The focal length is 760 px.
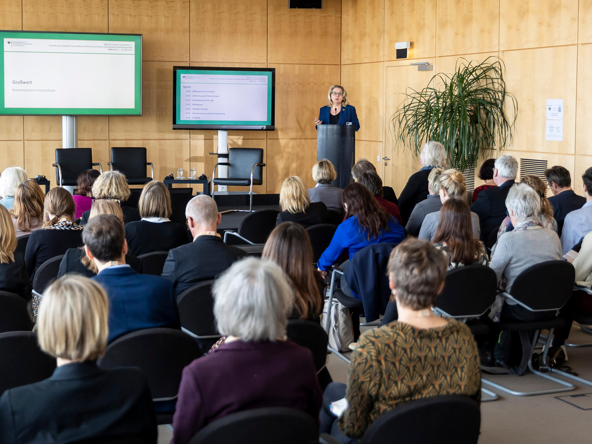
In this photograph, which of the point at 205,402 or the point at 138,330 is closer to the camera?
the point at 205,402

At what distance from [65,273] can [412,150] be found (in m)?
7.67

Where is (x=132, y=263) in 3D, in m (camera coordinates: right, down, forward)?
(-0.89, 0.23, 4.09)

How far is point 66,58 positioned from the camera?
10.8 meters

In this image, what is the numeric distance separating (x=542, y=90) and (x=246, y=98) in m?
4.65

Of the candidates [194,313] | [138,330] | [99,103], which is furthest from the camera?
[99,103]

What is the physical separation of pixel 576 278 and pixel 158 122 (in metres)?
8.20

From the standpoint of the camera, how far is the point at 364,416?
7.68 ft

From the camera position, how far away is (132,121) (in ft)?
38.4

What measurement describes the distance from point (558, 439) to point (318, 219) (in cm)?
275

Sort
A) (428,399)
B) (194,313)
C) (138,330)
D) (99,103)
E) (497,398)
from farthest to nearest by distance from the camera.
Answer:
(99,103) > (497,398) > (194,313) > (138,330) > (428,399)

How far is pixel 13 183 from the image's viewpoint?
5987 mm

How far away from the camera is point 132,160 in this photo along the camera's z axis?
10810 millimetres

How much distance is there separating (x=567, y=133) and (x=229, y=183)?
14.7 ft

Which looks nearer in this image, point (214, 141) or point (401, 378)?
point (401, 378)

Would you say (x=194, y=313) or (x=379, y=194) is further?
(x=379, y=194)

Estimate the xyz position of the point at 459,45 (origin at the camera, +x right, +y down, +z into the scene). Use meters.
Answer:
(2.10, -2.28, 9.99)

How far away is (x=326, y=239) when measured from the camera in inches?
231

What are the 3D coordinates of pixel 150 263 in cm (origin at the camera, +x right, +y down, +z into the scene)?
(-88, 25, 453)

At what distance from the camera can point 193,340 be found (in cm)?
291

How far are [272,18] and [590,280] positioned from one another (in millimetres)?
8488

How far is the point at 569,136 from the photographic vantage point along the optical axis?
838 centimetres

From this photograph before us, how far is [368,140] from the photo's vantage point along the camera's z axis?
479 inches
